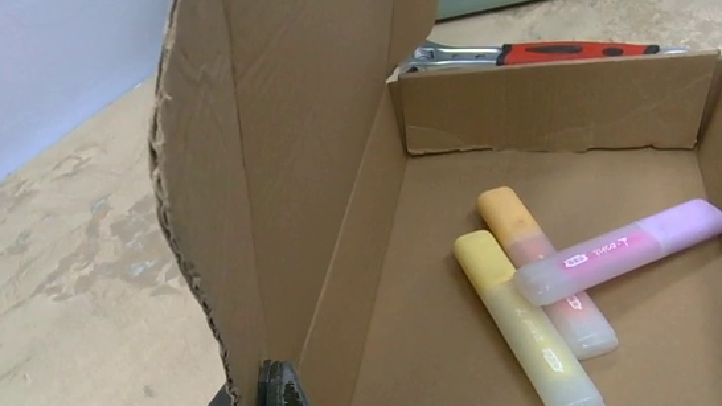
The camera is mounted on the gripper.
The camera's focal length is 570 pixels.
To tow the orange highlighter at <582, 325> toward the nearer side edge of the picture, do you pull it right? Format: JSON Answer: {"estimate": "yes"}
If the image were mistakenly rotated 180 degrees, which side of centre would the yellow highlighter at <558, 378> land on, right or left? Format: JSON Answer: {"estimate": "left"}
